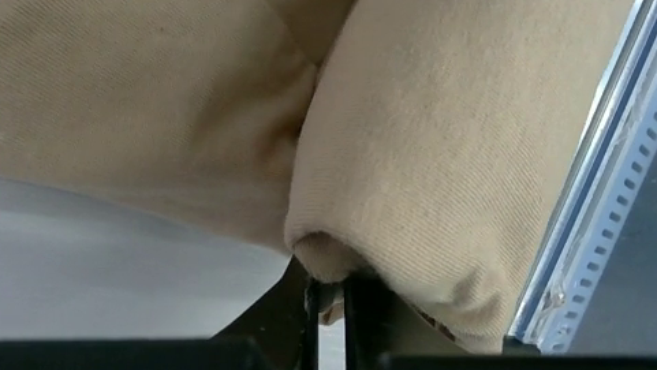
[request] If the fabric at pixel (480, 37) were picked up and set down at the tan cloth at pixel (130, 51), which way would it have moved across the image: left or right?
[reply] left
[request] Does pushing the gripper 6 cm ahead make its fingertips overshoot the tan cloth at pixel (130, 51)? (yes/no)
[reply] yes
